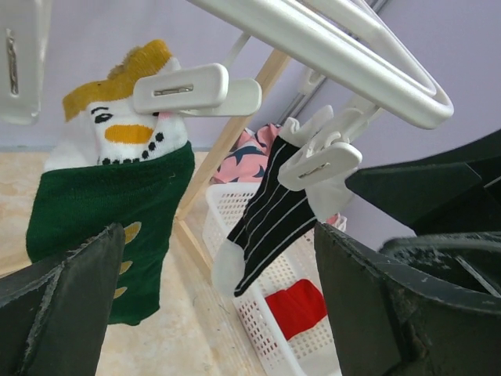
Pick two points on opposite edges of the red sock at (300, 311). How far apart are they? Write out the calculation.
Physical span ≈ 7.9 cm
Opposite edges: (288, 288), (309, 328)
Span in the image = √((309 − 288)² + (328 − 288)²) = 45 px
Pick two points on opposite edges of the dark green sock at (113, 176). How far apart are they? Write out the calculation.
Physical span ≈ 5.9 cm
Opposite edges: (47, 159), (183, 194)
Span in the image = √((183 − 47)² + (194 − 159)²) = 140 px
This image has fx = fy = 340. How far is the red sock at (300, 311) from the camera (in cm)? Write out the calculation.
Depth = focal length × physical span / span in the image = 340 × 7.9 / 45 = 59.7 cm
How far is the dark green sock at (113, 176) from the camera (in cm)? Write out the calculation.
Depth = focal length × physical span / span in the image = 340 × 5.9 / 140 = 14.3 cm
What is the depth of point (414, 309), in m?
0.073
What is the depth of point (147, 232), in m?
0.169
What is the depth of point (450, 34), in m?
0.681
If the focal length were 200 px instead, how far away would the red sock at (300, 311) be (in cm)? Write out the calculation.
Depth = focal length × physical span / span in the image = 200 × 7.9 / 45 = 35.1 cm
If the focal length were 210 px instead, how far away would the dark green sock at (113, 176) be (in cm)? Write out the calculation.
Depth = focal length × physical span / span in the image = 210 × 5.9 / 140 = 8.8 cm
